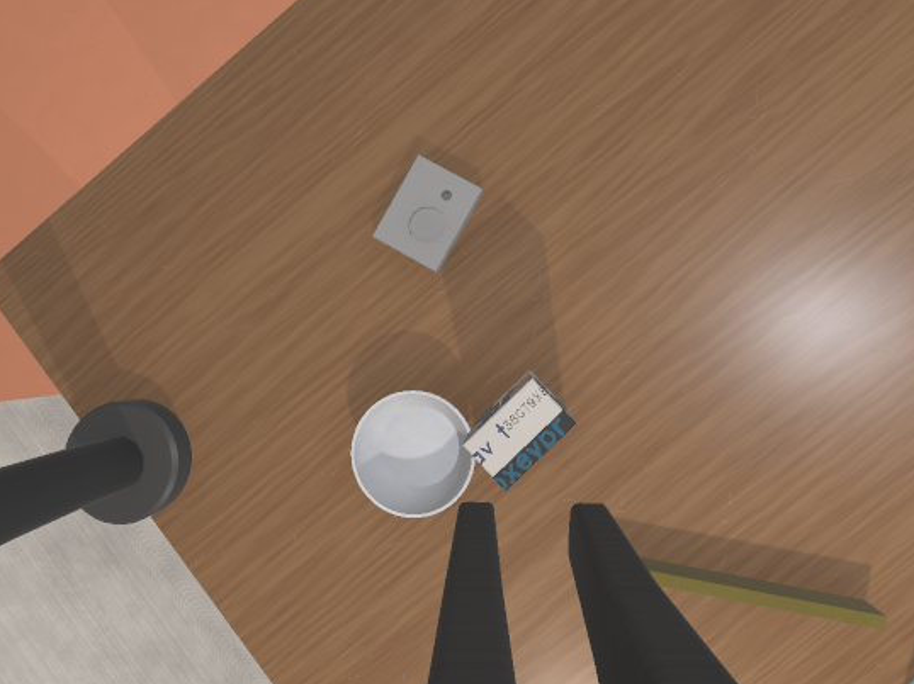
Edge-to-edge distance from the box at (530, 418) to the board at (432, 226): 0.098 meters
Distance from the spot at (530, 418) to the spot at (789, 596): 0.218 meters
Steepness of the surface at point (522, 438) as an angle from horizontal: 0 deg
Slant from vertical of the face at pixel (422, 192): 90 deg
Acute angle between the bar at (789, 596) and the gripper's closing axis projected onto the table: 8 deg
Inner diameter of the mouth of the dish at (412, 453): 0.081 meters
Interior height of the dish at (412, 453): 0.027 meters
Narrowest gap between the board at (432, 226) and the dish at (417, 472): 0.086 meters
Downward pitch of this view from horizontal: 84 deg
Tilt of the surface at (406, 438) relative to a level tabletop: 0 deg
